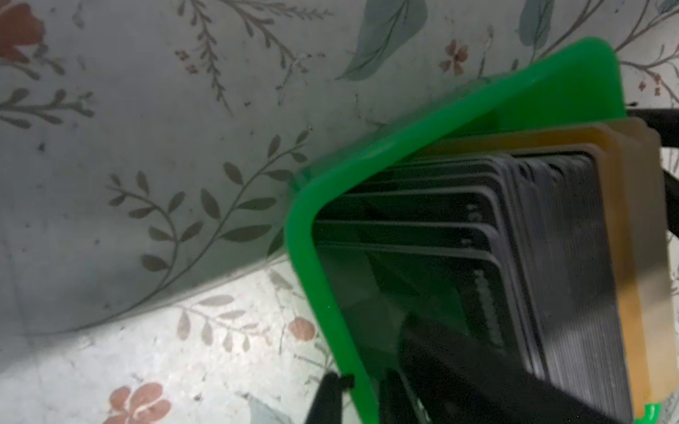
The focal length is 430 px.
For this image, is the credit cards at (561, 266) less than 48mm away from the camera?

no

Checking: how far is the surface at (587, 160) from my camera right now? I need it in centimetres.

10cm

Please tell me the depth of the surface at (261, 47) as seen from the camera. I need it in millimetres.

110mm

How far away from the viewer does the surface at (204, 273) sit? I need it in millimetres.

121mm

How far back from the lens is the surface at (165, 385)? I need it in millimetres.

126mm

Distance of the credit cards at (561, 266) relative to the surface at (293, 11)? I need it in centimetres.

9cm

